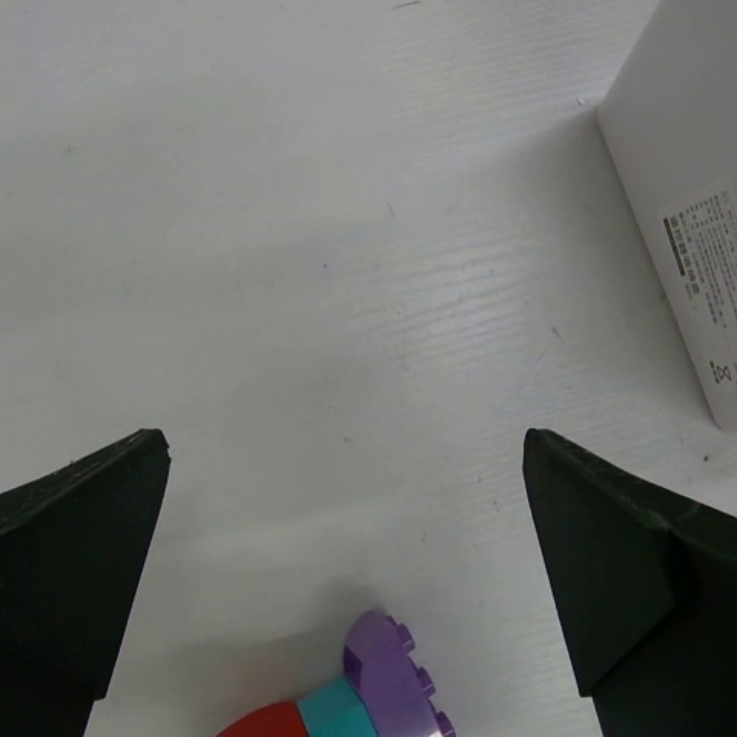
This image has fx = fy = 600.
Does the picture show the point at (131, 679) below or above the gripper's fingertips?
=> below
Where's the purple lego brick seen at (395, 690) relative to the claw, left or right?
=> right
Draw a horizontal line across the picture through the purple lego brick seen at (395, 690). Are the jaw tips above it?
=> yes
